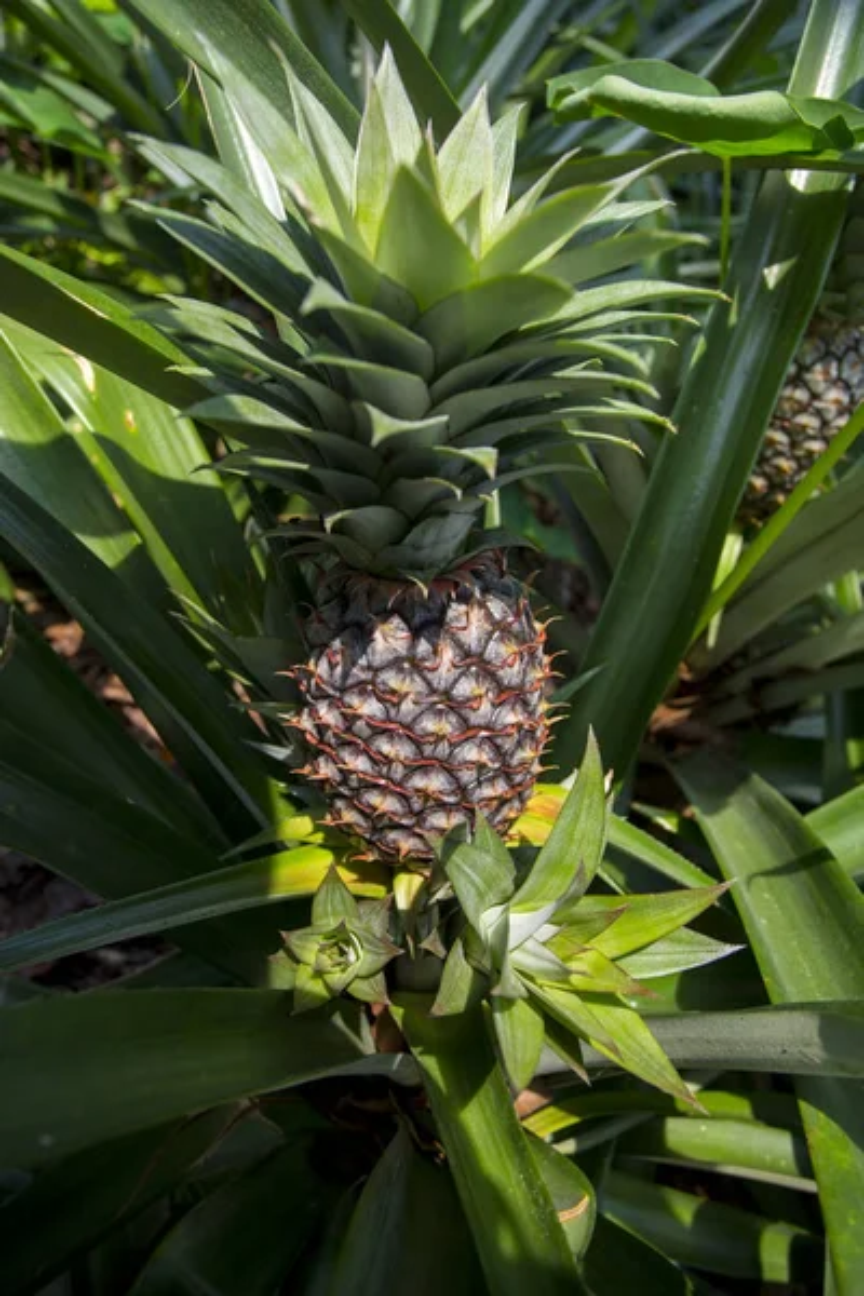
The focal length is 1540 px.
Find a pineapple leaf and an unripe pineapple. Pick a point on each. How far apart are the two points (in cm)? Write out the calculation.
Pineapple leaf: pixel (383, 150), depth ≈ 56.9 cm
Unripe pineapple: pixel (413, 430), depth ≈ 60.0 cm
Gap in the image plane ≈ 10.0 cm
Depth gap = 60.0 − 56.9 = 3.1 cm
Straight-line distance = √(gap in the image plane² + depth gap²) = √(10.0² + 3.1²) = 10.5 cm
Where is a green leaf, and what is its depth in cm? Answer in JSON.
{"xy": [703, 465], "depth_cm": 80.0}
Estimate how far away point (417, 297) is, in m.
0.593
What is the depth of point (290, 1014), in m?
0.666
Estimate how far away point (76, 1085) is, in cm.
57.1
